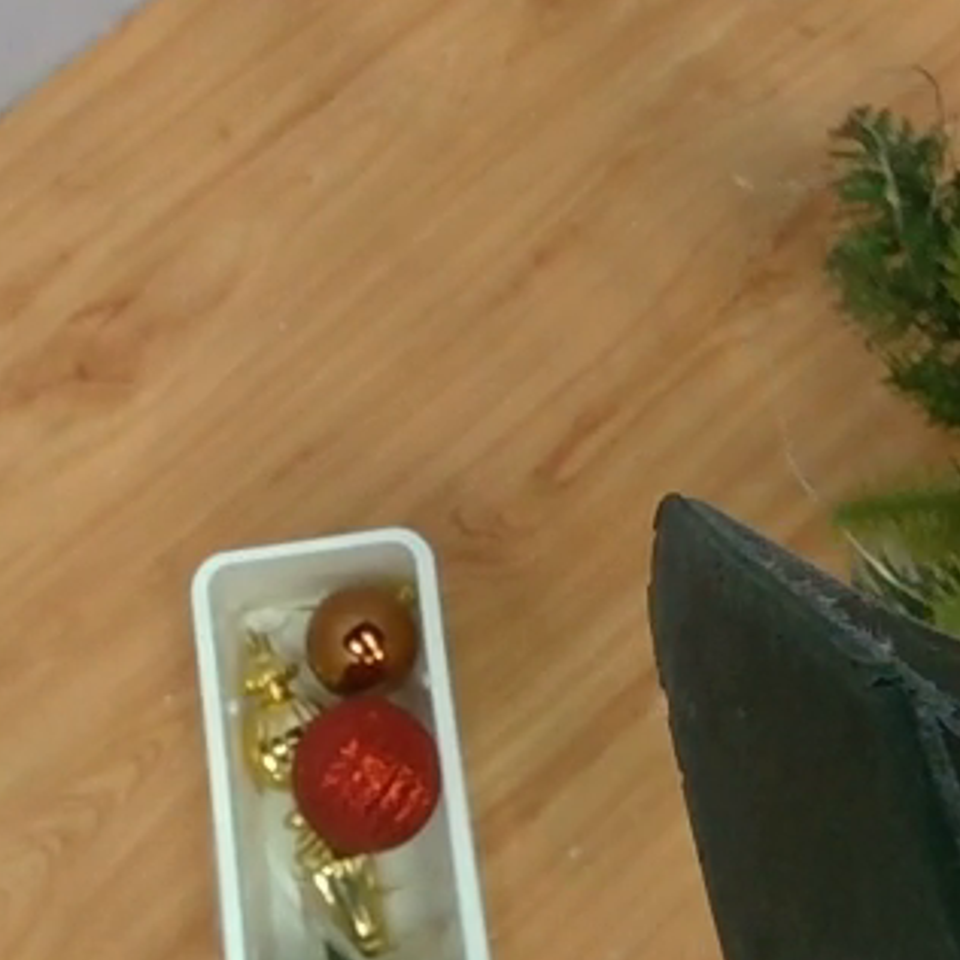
1. How should the red ball @ (369, 779) be displaced, using the camera's left/right, up/down and forward/back directions, so that it sits where the white plastic tray @ (262, 581) is?
4.1 cm left / 6.2 cm up / 6.8 cm forward.
2. Quick check: is the red ball @ (369, 779) less than 8.3 cm wide?
Yes.
3. camera frame: the location of the red ball @ (369, 779) relative to the gold ball @ (360, 636), as left/right, up/down, forward/back distances?
0.1 cm right / 4.2 cm down / 5.2 cm back.
